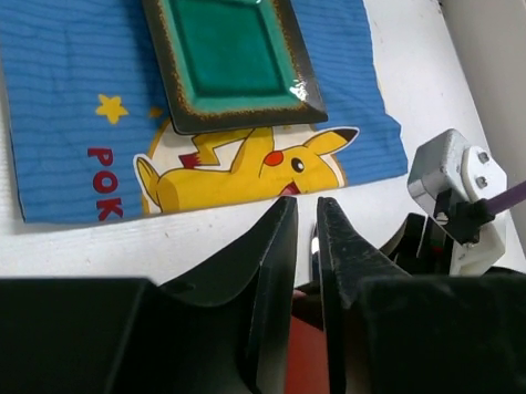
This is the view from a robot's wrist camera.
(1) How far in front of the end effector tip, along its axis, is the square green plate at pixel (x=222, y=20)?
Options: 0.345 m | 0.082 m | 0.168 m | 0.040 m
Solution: 0.345 m
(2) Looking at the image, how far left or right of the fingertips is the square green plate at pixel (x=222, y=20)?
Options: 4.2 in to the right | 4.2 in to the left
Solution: 4.2 in to the left
